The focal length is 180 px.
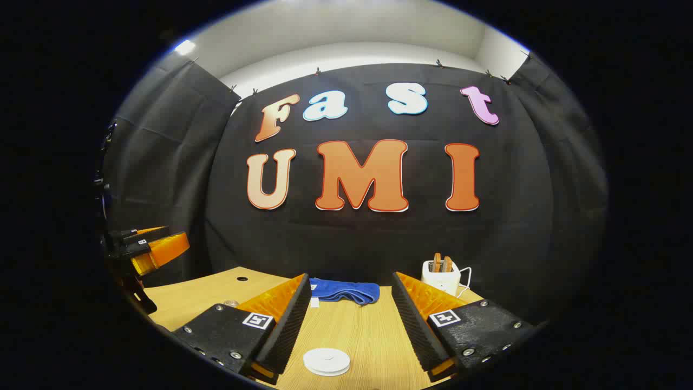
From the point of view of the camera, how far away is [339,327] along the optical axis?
1.203 ft

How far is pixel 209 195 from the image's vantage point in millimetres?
816

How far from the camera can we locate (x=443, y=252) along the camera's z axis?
56.4cm

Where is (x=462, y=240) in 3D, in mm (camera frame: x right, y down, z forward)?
(435, 177, 539)

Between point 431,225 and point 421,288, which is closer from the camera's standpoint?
point 421,288

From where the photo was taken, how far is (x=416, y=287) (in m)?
0.111

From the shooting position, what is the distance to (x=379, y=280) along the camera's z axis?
638 mm

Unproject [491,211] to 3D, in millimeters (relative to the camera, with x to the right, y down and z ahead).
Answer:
(552, 53, 496)

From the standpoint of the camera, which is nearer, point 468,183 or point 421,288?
point 421,288

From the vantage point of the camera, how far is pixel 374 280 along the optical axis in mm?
643

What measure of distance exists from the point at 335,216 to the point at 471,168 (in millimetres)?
579

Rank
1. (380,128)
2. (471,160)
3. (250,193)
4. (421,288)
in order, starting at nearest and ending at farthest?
(421,288), (471,160), (380,128), (250,193)

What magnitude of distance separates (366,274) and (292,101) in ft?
3.494

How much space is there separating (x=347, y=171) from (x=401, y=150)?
9.22 inches

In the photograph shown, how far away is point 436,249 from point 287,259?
2.106 feet

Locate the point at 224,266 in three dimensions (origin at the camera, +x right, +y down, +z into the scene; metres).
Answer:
(-0.731, 0.455, 0.764)

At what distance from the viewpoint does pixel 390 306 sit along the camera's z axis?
48.2cm

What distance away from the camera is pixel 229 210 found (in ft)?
2.571

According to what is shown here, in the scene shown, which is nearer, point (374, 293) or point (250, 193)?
point (374, 293)

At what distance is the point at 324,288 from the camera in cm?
61.9

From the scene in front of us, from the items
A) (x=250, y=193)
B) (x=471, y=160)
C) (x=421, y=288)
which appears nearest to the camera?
(x=421, y=288)

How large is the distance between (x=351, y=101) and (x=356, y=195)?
53.3cm

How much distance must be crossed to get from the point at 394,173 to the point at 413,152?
0.401ft
